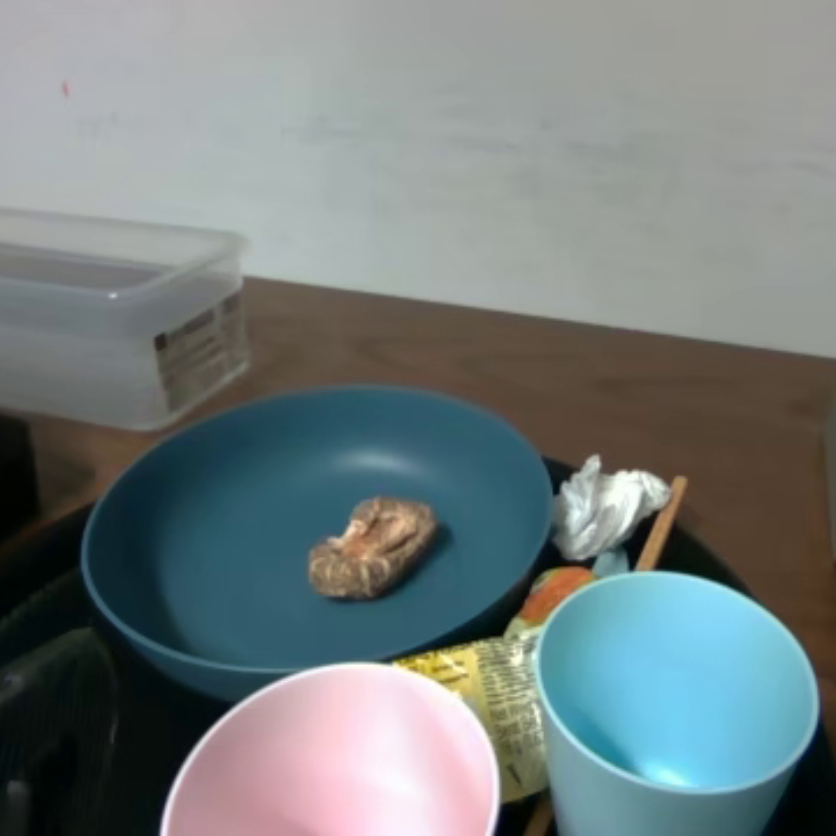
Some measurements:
[request] Which way should the gripper move sideways to back away from the pink cup, left or right, from the camera's view?
[a] right
[b] left
[reply] a
[request] From the camera's perspective, if the gripper moves sideways to knock the pink cup aside, is the gripper side closest to the pink cup its right or left?
[a] left
[b] right
[reply] a
[request] After spinning the image half a turn, is the blue plate at (212,519) on the left-hand side?
[a] yes
[b] no
[reply] b
